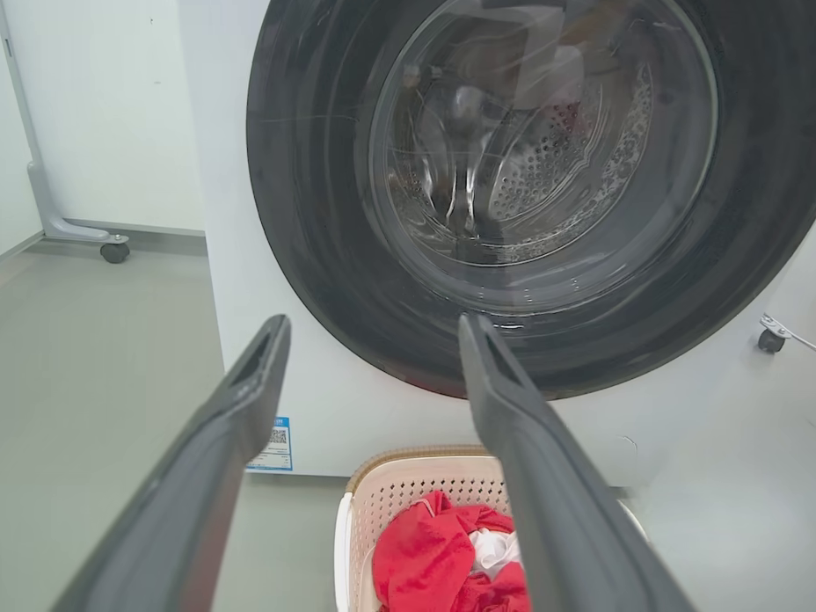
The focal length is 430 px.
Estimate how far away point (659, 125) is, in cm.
36.6
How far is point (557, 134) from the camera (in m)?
0.386
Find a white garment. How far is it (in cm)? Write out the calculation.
Location: (494, 544)
Edges: (494, 532), (496, 575)
Apparent span = √((496 − 494)² + (575 − 532)²) = 43 px
Actual span ≈ 4.7 cm
Depth = focal length × actual span / apparent span = 430 × 4.7 / 43 = 47.0 cm
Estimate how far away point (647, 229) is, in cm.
41.6
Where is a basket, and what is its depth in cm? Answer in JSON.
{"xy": [459, 469], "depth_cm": 52.3}
